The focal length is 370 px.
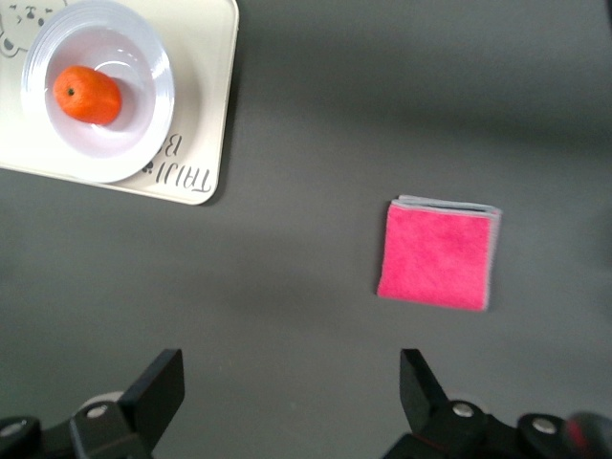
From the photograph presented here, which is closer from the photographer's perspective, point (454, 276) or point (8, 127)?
point (454, 276)

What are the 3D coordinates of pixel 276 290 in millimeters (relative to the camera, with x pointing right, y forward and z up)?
(-42, 481, -77)

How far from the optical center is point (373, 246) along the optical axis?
1.473 ft

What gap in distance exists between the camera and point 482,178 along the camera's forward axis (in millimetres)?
415

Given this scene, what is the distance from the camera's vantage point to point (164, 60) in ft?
1.445

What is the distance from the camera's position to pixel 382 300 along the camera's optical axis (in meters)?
0.455

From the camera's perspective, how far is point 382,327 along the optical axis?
18.06 inches

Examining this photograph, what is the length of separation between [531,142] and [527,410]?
0.312 metres

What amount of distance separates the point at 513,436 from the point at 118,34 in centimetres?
55.4

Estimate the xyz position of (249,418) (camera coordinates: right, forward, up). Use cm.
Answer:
(-8.4, 51.3, -26.2)

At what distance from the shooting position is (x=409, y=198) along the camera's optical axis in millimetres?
429

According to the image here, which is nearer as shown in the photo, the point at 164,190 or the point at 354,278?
the point at 354,278

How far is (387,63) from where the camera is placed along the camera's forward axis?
42.1 centimetres

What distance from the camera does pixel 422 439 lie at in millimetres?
87

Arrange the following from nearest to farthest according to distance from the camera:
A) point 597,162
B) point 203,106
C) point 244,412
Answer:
point 597,162 < point 203,106 < point 244,412

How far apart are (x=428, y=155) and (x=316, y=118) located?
0.458 ft

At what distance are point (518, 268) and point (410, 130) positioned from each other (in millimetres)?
200
